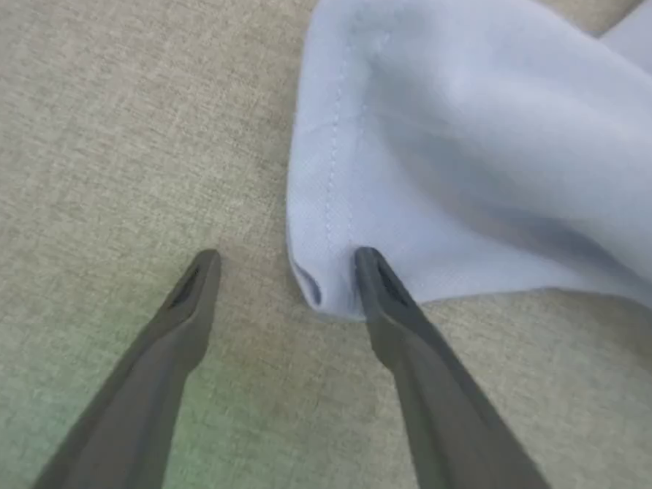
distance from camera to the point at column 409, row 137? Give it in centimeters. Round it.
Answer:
11 centimeters
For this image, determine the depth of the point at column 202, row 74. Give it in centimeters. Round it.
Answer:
10 centimeters
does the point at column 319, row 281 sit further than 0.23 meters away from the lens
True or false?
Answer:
false
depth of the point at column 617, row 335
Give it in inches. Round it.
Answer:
5 inches
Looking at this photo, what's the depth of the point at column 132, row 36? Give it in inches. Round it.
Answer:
4 inches
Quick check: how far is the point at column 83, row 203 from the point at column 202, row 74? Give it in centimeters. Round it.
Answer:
5 centimeters
